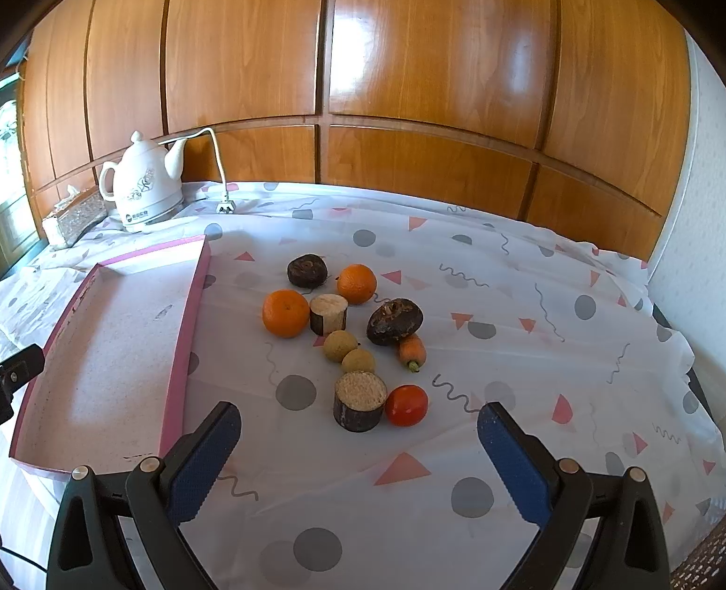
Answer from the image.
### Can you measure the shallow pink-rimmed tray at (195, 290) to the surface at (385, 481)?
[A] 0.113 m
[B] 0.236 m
[B] 0.236 m

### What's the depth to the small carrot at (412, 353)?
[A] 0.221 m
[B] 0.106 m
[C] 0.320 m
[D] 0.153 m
[A] 0.221 m

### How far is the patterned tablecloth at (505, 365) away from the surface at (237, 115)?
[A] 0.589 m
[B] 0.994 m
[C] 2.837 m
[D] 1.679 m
[A] 0.589 m

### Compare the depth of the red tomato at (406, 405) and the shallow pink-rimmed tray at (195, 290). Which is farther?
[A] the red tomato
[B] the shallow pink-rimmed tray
[B] the shallow pink-rimmed tray

